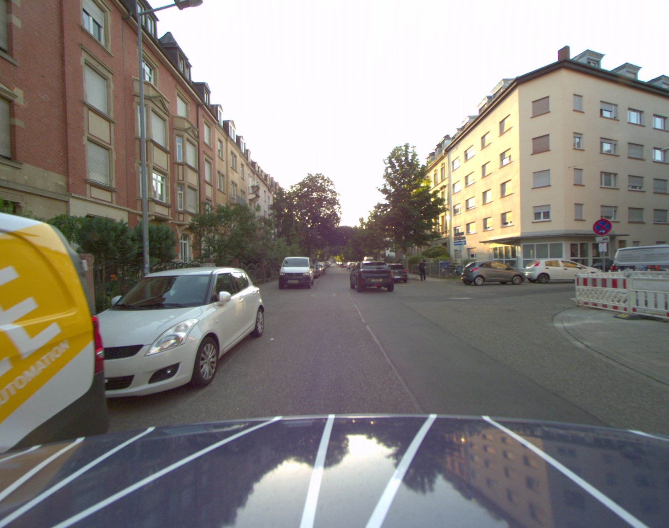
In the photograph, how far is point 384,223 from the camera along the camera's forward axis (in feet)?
74.6

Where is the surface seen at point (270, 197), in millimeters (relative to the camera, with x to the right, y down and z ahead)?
(-11832, -12238, 55279)

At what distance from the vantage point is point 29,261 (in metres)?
1.72

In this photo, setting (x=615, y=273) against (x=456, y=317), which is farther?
(x=615, y=273)

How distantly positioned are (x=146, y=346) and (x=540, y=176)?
29.1 m

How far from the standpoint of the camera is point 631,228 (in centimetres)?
2607

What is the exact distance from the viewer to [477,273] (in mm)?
17853

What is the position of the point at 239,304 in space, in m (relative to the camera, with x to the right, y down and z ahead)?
(-1.67, 0.71, 5.28)

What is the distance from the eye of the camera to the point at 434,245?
39.9 meters

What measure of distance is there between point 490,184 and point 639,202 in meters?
12.0

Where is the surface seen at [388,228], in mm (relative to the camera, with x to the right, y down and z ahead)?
(4668, -3062, 26059)

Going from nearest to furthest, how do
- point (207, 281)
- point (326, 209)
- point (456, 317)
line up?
point (207, 281) → point (456, 317) → point (326, 209)

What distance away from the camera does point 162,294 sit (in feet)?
17.4

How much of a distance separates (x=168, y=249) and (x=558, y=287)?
1888 cm

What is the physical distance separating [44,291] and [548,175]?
2978cm

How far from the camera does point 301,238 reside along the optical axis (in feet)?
143

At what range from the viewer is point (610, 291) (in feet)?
26.8

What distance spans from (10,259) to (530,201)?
29.6 m

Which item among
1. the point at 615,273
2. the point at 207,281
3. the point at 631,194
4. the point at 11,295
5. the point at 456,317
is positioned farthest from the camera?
the point at 631,194

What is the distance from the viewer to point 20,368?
1.49m

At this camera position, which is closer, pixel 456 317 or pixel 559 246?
pixel 456 317

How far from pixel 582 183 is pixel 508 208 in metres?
5.25
